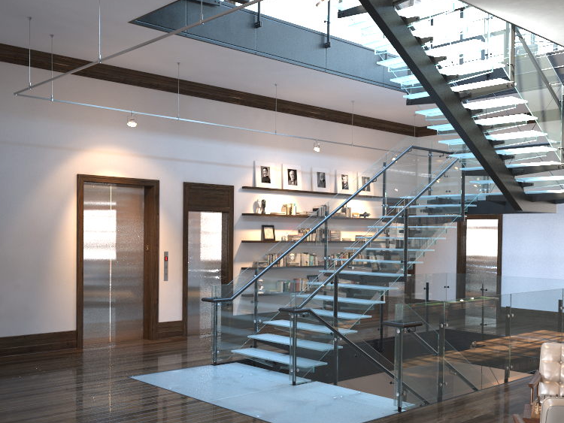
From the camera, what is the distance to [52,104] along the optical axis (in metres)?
10.0

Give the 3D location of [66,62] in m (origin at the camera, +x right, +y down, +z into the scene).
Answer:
(-3.21, -2.21, 10.08)

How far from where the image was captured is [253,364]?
9596 millimetres

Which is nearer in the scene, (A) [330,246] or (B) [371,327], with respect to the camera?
(A) [330,246]

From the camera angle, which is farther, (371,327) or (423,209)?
(371,327)

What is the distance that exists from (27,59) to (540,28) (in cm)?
699

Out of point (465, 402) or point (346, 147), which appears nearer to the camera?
point (465, 402)

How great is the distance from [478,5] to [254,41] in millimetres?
3334

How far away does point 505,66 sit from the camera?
329 inches

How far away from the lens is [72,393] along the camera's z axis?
731 centimetres

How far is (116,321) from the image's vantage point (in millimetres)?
10929

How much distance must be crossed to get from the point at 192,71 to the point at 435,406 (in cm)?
656

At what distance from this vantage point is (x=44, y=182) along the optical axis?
9886 mm

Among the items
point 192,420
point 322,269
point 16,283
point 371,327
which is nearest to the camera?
point 192,420

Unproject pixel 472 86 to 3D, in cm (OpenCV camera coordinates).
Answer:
(243, -160, 865)

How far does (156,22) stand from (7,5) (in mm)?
1759

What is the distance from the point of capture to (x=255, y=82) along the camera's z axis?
11518 millimetres

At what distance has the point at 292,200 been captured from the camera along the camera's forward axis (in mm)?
13363

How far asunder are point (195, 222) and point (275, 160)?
7.06 feet

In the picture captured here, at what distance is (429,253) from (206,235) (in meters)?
6.17

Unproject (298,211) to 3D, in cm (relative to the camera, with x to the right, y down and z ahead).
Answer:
(34, 0, 1347)

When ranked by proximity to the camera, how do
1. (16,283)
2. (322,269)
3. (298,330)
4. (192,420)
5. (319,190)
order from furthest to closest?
1. (319,190)
2. (322,269)
3. (16,283)
4. (298,330)
5. (192,420)

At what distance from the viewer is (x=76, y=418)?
6.32m
